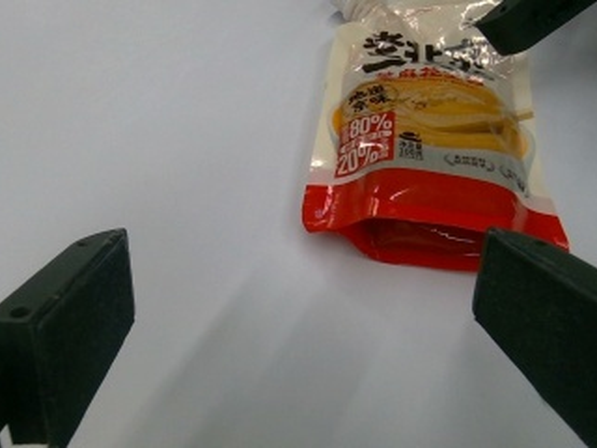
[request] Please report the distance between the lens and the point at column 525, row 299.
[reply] Roughly 84 mm from the viewpoint.
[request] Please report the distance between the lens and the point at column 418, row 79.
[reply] Roughly 177 mm from the viewpoint.
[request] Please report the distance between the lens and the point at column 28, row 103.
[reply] Roughly 189 mm from the viewpoint.
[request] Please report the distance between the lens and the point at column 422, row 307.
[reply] Roughly 136 mm from the viewpoint.
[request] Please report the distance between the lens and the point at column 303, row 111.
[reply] Roughly 187 mm from the viewpoint.
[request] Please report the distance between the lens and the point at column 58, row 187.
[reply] Roughly 161 mm from the viewpoint.
